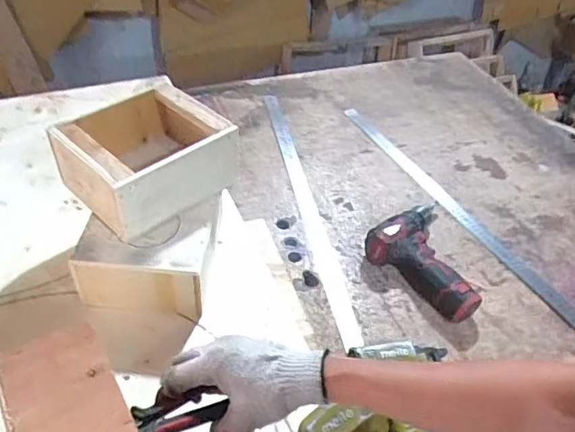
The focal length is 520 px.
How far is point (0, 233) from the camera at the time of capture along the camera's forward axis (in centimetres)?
79.7

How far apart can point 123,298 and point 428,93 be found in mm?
829

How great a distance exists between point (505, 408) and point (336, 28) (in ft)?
5.070

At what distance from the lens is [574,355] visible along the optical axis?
28.76 inches

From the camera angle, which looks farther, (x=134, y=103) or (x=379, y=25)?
(x=379, y=25)

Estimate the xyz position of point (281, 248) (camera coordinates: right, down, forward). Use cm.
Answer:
(-1.0, 5.2, 84.8)

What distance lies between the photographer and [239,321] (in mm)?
711

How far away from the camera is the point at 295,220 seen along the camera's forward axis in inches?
35.11

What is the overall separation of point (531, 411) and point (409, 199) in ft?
1.782

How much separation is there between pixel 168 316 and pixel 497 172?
0.663 metres

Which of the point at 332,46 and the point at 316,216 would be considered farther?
the point at 332,46

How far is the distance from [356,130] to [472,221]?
30.7 centimetres

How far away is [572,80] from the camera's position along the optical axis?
2.000m

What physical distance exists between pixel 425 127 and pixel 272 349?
2.349 feet

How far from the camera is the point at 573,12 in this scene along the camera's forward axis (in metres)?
1.761

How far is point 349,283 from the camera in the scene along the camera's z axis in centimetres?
80.4

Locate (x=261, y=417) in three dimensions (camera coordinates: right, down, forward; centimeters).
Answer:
(-2.4, 18.3, 47.2)

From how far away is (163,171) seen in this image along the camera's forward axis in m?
0.645

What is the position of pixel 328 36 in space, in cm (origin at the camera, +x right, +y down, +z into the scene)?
(13.8, -60.8, 176.0)

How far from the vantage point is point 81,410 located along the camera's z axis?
17.45 inches

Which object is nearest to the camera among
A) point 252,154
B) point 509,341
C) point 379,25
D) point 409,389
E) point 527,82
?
point 409,389

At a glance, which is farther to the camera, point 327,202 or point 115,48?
point 115,48

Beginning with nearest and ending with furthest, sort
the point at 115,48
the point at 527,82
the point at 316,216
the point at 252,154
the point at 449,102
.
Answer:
1. the point at 316,216
2. the point at 252,154
3. the point at 449,102
4. the point at 115,48
5. the point at 527,82
